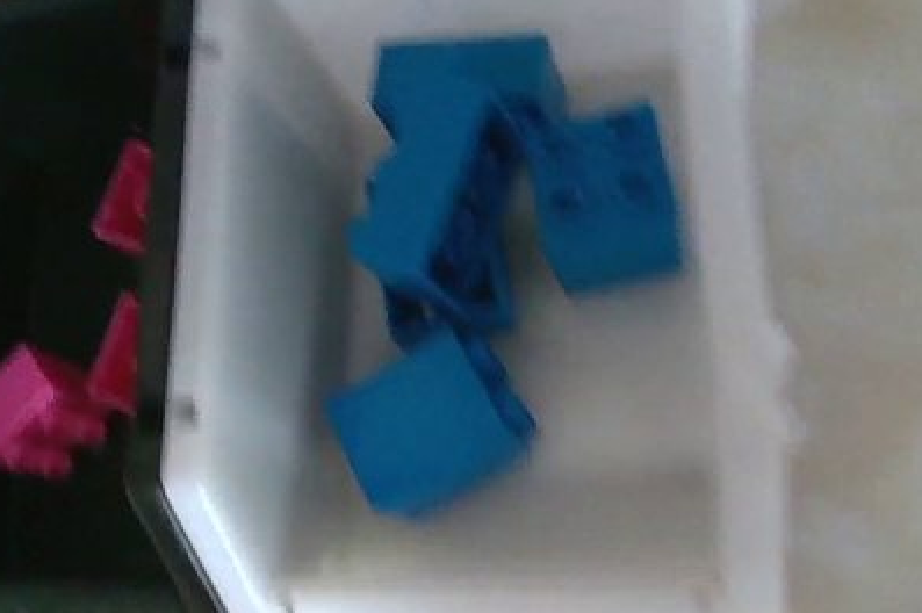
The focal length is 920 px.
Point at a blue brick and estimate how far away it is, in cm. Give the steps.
Pixel: (433, 426)
Endpoints: (356, 472), (505, 378)
Size in pixels = √((505 − 356)² + (472 − 378)²) = 176 px
Physical size ≈ 4.3 cm
Distance from the camera = focal length × physical size ÷ size in pixels = 920 × 4.3 ÷ 176 = 22.5 cm
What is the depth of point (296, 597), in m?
0.21
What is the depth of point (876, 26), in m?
0.24
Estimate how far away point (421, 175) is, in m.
0.21
